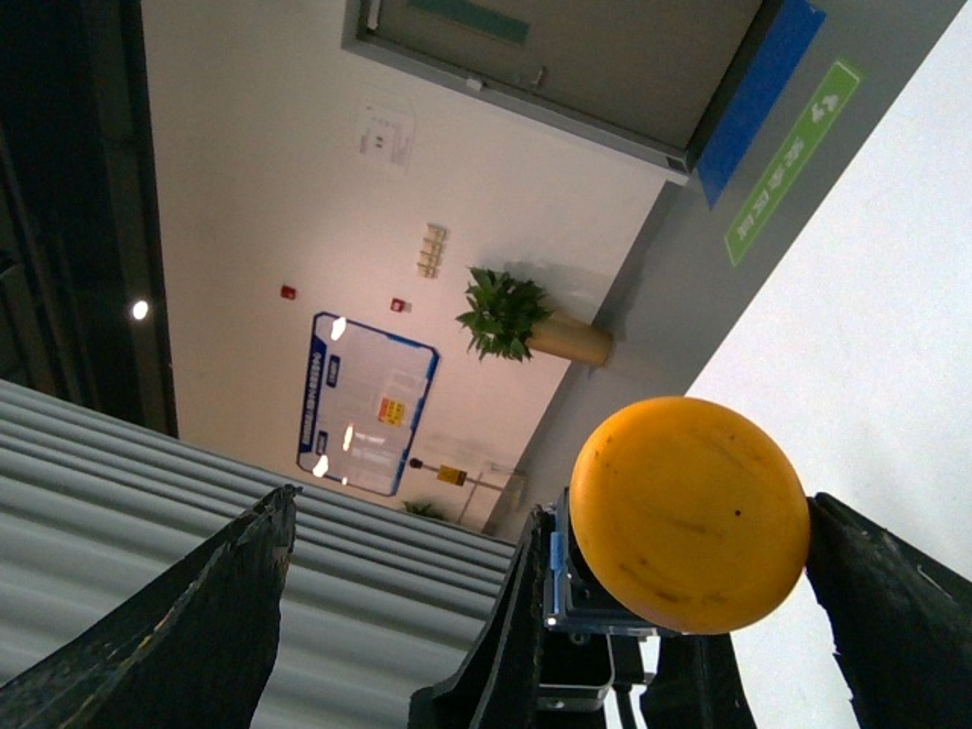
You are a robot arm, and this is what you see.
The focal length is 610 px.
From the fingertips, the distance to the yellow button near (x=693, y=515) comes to 0.025 m.
